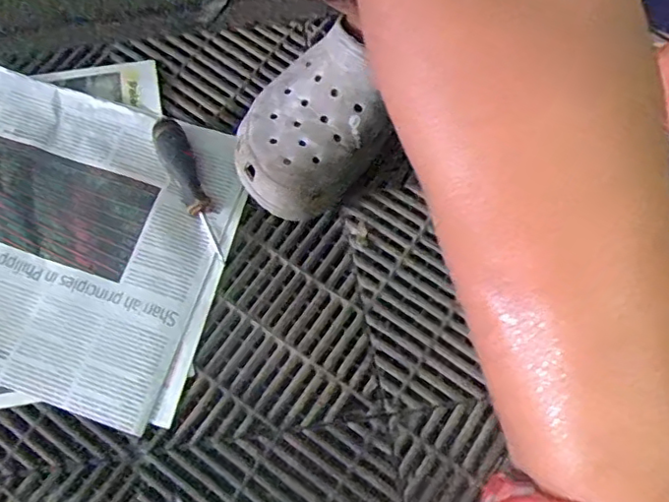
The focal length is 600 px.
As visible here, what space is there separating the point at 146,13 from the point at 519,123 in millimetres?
562

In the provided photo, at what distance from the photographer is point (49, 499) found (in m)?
0.447

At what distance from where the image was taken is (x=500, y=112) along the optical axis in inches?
7.79

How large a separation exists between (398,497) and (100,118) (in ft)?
1.408

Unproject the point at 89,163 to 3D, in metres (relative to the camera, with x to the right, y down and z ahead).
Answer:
(-0.232, -0.082, 0.544)

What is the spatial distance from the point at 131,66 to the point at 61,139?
10.6 centimetres

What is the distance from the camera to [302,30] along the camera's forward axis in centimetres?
62.7

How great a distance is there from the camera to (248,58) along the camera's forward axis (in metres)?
0.627

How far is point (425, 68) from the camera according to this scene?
204 millimetres

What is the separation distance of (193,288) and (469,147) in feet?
1.168

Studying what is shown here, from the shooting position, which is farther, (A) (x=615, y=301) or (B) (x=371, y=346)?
(B) (x=371, y=346)

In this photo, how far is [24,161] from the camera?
53.5 centimetres

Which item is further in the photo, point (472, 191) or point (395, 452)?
point (395, 452)

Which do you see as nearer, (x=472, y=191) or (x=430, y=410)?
(x=472, y=191)

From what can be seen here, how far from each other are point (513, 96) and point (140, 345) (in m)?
0.385

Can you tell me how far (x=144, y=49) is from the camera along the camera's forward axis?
0.602 metres

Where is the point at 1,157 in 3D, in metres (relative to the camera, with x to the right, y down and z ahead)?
(-0.310, -0.087, 0.531)

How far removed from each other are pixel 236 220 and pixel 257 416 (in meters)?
0.174

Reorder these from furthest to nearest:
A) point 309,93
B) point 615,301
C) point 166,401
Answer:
point 309,93, point 166,401, point 615,301

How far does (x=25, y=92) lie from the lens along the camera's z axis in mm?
551

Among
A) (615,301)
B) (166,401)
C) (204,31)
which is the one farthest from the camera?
(204,31)

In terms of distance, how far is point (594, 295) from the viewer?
19.8cm

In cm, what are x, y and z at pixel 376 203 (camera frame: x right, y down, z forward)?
(3.8, -4.5, 56.4)
